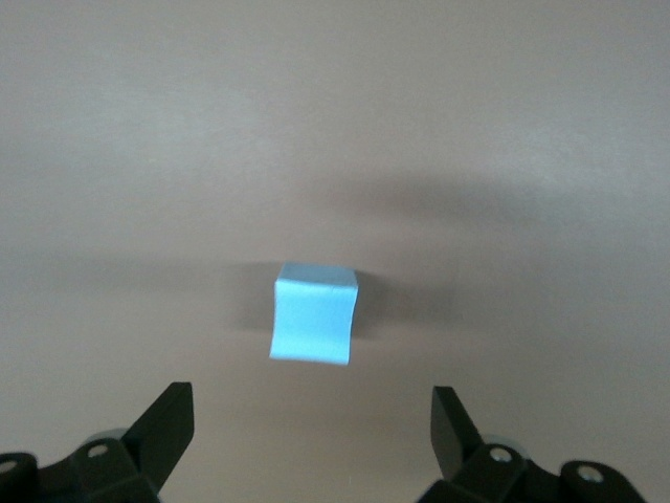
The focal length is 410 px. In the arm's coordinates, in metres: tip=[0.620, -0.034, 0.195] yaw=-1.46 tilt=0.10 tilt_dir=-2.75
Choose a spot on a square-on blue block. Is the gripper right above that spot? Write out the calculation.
Square-on blue block: pixel (315, 296)
Spot straight below the gripper: (319, 309)
Offset right in the picture ≈ -0.002 m
Offset up in the picture ≈ 0.010 m
Picture right, in the arm's axes = (cos(yaw), sin(yaw)) = (cos(-1.46), sin(-1.46)) = (0.111, -0.994)
Picture up, in the arm's axes = (-sin(yaw), cos(yaw)) = (0.994, 0.111)
Move = offset right × picture right + offset up × picture up = -0.002 × (0.111, -0.994) + 0.010 × (0.994, 0.111) = (0.010, 0.003) m
New position = tip + move = (0.620, -0.034) + (0.010, 0.003) = (0.630, -0.031) m
Length of the move = √(0.010² + 0.003²) = 0.010 m
Lined up (within 0.02 m)? 0.010 < 0.02, so yes
